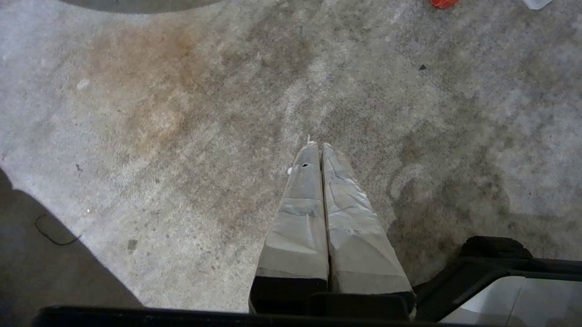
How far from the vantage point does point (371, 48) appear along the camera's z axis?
0.580 meters

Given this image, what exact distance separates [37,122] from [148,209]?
294 mm

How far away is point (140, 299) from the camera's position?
58.2cm

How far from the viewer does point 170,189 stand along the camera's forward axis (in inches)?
23.00

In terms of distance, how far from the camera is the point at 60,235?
58.9cm

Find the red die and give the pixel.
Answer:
[443, 2]

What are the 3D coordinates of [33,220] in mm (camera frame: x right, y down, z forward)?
(-523, 105, 591)

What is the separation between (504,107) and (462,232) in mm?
259

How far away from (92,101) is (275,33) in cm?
39.7

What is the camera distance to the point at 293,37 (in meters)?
0.584

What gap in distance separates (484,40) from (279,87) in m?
0.413

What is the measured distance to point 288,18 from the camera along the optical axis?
58.5 cm

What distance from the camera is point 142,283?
0.582 meters

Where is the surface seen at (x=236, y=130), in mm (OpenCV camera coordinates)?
(-110, -76, 583)

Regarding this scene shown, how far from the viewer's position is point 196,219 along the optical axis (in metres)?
0.582
